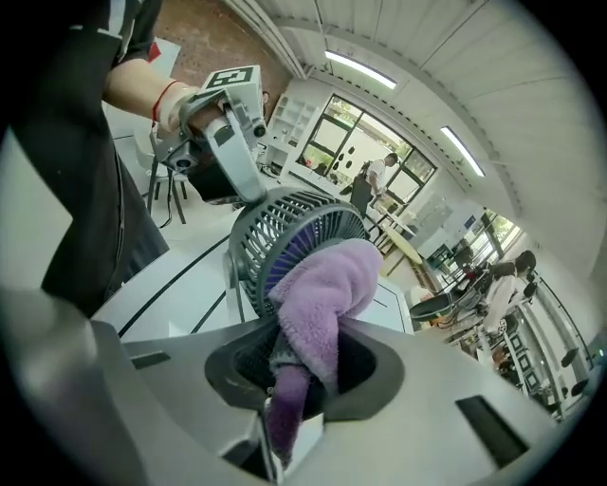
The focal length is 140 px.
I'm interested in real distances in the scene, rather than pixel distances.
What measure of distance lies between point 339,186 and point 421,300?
364.1cm

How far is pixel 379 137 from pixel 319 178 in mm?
2162

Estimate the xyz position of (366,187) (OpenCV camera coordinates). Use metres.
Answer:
(0.714, -0.671, 1.546)

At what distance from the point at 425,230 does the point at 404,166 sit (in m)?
1.955

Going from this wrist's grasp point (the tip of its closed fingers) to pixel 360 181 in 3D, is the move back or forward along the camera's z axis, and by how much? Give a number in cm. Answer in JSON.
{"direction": "forward", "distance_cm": 128.5}

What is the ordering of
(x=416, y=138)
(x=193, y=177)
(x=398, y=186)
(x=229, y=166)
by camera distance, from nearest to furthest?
(x=229, y=166) → (x=193, y=177) → (x=416, y=138) → (x=398, y=186)

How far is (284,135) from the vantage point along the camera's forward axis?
127.57 inches

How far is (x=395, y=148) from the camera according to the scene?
3245mm

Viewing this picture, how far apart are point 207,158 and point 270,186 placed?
9.925 feet

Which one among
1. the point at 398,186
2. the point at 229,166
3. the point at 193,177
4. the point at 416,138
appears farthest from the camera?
the point at 398,186

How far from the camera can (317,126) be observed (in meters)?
3.389

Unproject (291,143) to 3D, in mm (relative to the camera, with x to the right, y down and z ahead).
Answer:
(-385, -2715, 3386)

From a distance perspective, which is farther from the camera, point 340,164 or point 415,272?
point 340,164

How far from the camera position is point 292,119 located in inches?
119.05

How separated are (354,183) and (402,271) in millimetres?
2619

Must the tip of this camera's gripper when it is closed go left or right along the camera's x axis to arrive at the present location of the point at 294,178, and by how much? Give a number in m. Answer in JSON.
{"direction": "left", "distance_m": 0.328}

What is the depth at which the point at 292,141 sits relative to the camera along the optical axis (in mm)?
3363

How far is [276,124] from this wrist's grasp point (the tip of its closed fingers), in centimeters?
450.8

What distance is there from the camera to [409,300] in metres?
1.644

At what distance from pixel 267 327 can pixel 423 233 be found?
491.6cm

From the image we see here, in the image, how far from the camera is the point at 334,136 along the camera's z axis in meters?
3.472

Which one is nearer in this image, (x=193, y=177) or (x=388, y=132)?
(x=193, y=177)

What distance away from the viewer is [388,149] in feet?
10.909

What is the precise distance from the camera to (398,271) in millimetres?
2748

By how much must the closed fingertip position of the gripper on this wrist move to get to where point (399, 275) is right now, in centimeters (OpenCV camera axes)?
(196.4, 60.1, 253.2)

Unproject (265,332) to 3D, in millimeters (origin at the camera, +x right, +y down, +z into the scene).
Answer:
(-24, 53, 76)

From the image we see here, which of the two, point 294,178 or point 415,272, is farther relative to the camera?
point 294,178
